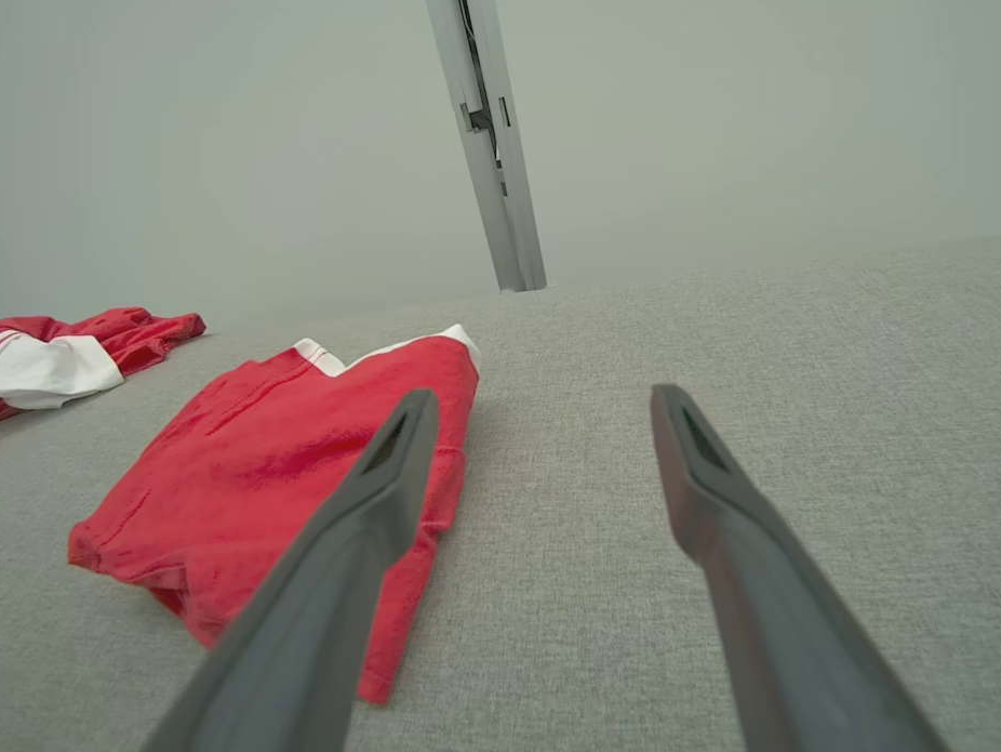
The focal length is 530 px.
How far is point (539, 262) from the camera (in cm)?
78.2
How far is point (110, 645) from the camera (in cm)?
23.0
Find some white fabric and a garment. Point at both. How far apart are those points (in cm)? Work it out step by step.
White fabric: pixel (27, 371), depth ≈ 43.1 cm
Garment: pixel (204, 512), depth ≈ 23.0 cm
Offset in the image plane ≈ 28.0 cm
Depth offset = 43.1 - 23.0 = 20.1 cm
Distance = sqrt(offset in the image plane^2 + depth offset^2) = sqrt(28.0^2 + 20.1^2) = 34.5 cm
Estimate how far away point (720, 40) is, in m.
0.604
